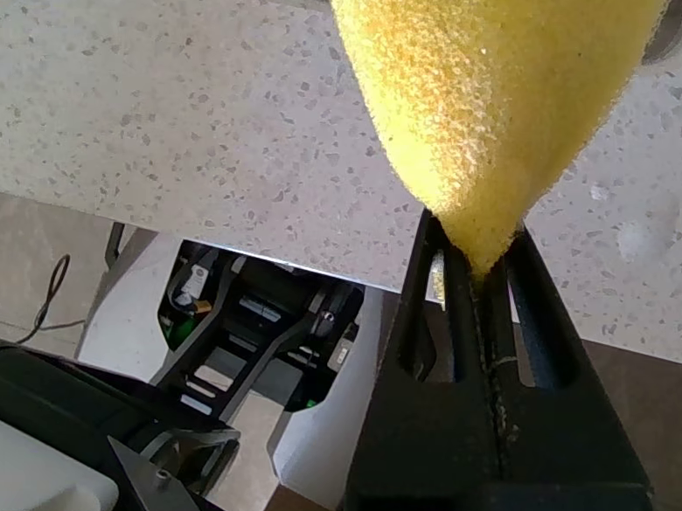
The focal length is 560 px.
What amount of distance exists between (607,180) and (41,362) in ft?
1.491

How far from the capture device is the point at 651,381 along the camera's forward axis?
103.9 cm

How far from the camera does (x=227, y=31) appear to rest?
21.7 centimetres

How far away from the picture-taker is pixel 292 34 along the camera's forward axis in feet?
0.693

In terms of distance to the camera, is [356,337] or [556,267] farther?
[356,337]

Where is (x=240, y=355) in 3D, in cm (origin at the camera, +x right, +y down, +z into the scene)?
(-15.6, 15.9, 93.5)

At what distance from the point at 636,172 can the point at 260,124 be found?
145 mm

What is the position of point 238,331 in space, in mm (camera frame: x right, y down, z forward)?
(-163, 124, 951)

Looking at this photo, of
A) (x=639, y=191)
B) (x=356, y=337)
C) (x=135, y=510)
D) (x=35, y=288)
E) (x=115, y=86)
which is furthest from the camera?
(x=35, y=288)

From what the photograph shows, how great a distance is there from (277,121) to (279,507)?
1.013 m

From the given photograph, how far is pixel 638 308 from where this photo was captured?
0.691 feet

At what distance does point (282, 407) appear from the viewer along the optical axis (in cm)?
116.4

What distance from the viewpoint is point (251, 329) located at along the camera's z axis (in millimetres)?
951

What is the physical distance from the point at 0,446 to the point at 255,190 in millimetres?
213

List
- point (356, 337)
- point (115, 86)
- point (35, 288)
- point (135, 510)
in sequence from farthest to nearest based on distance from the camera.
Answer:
point (35, 288)
point (356, 337)
point (135, 510)
point (115, 86)

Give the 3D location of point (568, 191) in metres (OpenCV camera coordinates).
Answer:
(0.086, -0.024, 0.204)

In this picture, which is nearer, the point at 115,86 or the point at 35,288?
the point at 115,86

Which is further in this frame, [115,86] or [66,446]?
[66,446]

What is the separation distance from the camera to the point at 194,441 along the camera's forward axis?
0.554m

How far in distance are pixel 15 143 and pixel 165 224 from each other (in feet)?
0.232

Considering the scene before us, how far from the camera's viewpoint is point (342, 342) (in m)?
1.023

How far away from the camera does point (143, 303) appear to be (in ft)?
3.363

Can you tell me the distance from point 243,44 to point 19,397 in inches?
11.55
